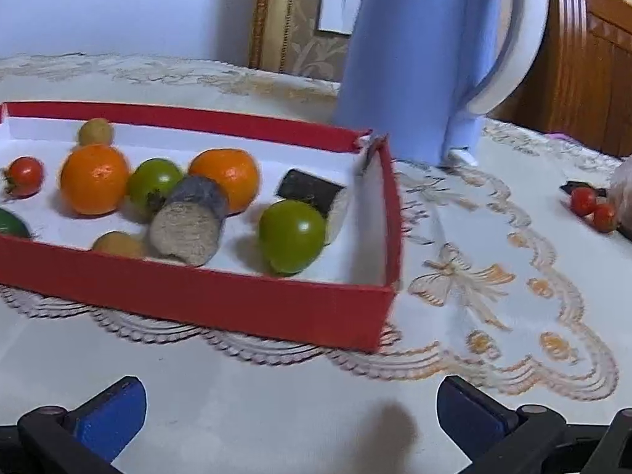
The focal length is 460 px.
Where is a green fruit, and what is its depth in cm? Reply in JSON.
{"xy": [292, 228], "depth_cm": 21.6}
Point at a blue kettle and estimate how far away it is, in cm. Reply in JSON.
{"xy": [422, 78], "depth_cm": 35.7}
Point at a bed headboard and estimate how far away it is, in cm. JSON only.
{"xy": [610, 81], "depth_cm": 84.6}
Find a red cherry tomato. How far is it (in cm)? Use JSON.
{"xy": [25, 175], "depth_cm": 24.9}
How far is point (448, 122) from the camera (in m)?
0.376
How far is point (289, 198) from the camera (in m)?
0.240
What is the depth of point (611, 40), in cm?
80.8
